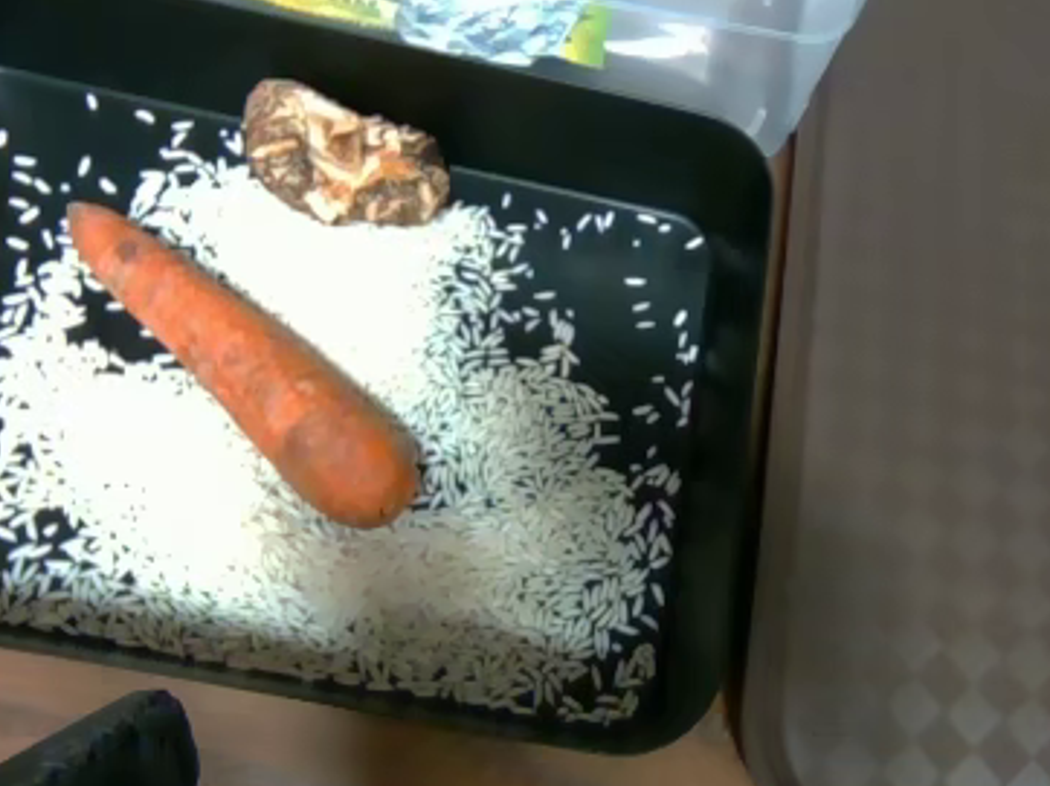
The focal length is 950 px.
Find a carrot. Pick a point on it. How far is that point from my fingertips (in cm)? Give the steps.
Where the fingertips would meet: pixel (632, 735), depth ≈ 9.5 cm
Carrot: pixel (335, 445), depth ≈ 23.5 cm
Ahead = object depth − fingertip depth = 23.5 − 9.5 = 14.0 cm
Right of the fingertips ≈ -7.6 cm
Down from the fingertips ≈ -2.3 cm
Straight-line distance = √(ahead² + right² + down²) = √(14.0² + (-7.6)² + (-2.3)²) = 16.1 cm
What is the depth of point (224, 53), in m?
0.283
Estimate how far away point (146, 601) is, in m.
0.240
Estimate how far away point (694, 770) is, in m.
0.246
